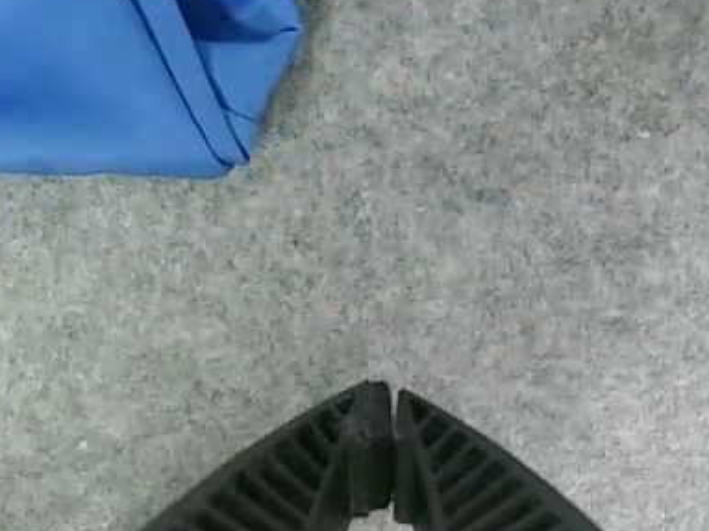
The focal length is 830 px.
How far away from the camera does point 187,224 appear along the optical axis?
249 millimetres

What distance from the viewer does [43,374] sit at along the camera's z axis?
10.11 inches

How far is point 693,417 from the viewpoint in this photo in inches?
10.50

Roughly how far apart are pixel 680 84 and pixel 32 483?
0.749ft

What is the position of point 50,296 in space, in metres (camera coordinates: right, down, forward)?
(-0.087, 0.009, 0.253)

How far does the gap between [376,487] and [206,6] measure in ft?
0.471

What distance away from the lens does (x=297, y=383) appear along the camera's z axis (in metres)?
0.260

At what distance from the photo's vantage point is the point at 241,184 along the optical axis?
24.8cm

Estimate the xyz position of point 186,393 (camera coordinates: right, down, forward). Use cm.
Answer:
(-5.0, 3.9, 25.9)

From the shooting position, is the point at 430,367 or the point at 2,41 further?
the point at 430,367

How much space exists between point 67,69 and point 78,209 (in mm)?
46

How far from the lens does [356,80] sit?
9.54 inches

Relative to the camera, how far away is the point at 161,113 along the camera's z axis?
8.51 inches

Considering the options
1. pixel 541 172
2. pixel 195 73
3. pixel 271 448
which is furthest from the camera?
pixel 541 172

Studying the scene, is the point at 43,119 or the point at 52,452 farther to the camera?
the point at 52,452

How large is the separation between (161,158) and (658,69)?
145mm

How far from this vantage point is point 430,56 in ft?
0.792

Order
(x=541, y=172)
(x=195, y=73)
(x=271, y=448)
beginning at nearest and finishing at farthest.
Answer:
(x=271, y=448) → (x=195, y=73) → (x=541, y=172)

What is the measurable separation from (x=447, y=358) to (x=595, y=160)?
7.6cm

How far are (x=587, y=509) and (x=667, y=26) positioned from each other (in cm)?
15.7

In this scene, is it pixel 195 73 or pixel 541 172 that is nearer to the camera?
pixel 195 73

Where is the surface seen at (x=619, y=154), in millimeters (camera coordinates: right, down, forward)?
(81, -34, 248)

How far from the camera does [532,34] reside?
0.240 metres
